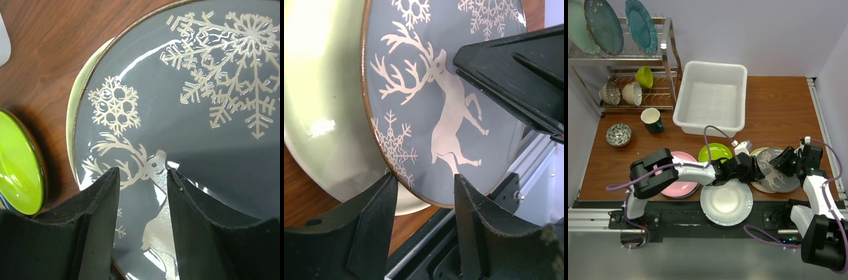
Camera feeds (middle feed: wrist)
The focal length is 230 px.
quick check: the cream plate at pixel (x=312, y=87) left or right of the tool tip Left.
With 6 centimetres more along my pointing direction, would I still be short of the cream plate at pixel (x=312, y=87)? No.
